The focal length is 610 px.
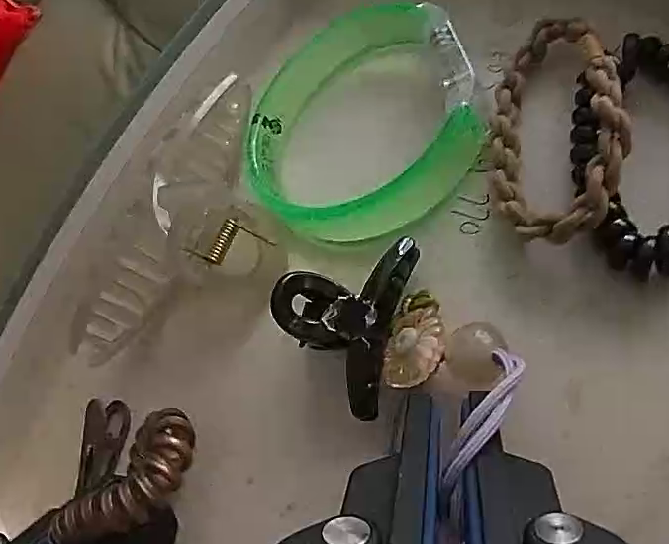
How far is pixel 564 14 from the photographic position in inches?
5.97

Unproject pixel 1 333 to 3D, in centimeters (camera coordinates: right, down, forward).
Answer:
(-12.8, 2.3, 20.6)

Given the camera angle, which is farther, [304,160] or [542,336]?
[304,160]

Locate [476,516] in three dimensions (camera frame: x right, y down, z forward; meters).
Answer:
(0.019, 0.035, 0.081)

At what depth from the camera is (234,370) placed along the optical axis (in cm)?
17.4

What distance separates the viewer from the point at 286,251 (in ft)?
0.580

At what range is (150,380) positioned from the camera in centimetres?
19.1

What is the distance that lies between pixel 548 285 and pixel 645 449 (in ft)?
0.144

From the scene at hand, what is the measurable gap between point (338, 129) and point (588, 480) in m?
0.124

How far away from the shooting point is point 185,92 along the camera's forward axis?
8.29 inches

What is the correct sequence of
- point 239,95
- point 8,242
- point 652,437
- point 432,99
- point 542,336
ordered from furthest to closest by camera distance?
point 8,242 → point 239,95 → point 432,99 → point 542,336 → point 652,437

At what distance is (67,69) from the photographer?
0.512 metres

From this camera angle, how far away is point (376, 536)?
0.080 meters

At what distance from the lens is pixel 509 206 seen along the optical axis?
0.137 metres

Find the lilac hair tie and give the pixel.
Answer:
(480, 422)

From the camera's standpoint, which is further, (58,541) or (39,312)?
(39,312)

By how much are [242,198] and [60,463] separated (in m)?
0.124

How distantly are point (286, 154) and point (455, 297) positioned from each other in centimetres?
7.8
